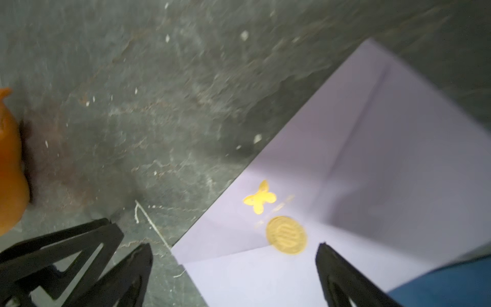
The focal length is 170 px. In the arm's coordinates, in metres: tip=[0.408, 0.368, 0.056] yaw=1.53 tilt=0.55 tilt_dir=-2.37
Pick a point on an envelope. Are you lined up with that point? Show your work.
Envelope: at (374, 167)
Spot straight below the gripper: (259, 219)
Gap right in the image: about 0.069 m
Gap up in the image: about 0.043 m
Image right, in the arm's axes = (cos(yaw), sin(yaw)) = (cos(1.53), sin(1.53)) = (0.041, 0.999)
Image up, in the arm's axes = (-sin(yaw), cos(yaw)) = (-0.999, 0.041)
Move = gap right * image right + gap up * image up = 0.069 * (0.041, 0.999) + 0.043 * (-0.999, 0.041) = (-0.040, 0.071) m
New position = tip + move = (0.408, 0.368) + (-0.040, 0.071) = (0.368, 0.439) m
Length of the move = sqrt((-0.040)^2 + 0.071^2) = 0.081 m
Lined up (within 0.02 m)? 0.081 >= 0.02, so no
